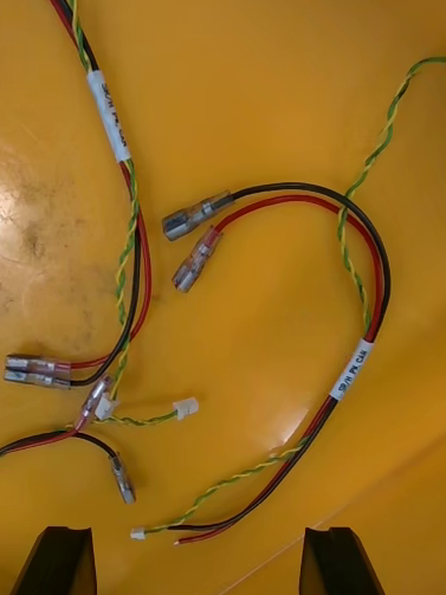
Query: What's the depth to the spot at pixel x=109, y=215? Measure in cm. A rough figure will do.
Result: The depth of the spot at pixel x=109, y=215 is 14 cm.
Query: What's the depth to the spot at pixel x=77, y=403? Measure in cm. A rough figure will do.
Result: The depth of the spot at pixel x=77, y=403 is 17 cm.
Query: What's the depth to the spot at pixel x=211, y=319? Measure in cm. A rough figure will do.
Result: The depth of the spot at pixel x=211, y=319 is 15 cm.
Query: What's the depth to the spot at pixel x=419, y=347? Measure in cm. A rough figure will do.
Result: The depth of the spot at pixel x=419, y=347 is 16 cm.
